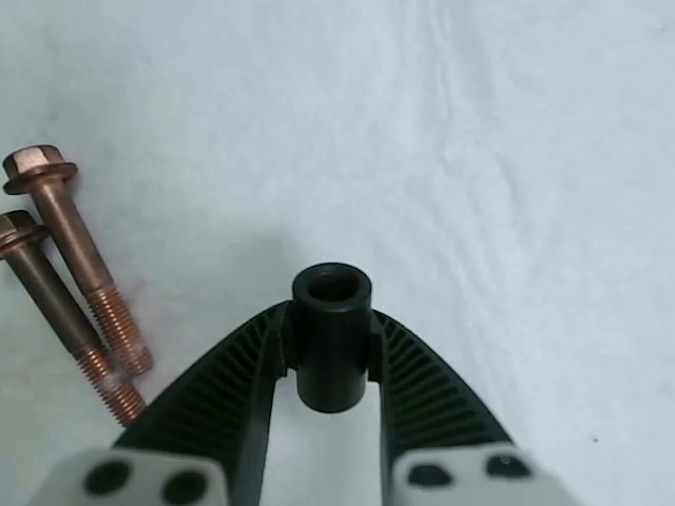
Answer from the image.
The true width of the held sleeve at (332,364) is 2.5 cm.
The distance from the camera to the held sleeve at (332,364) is 12.4 cm.
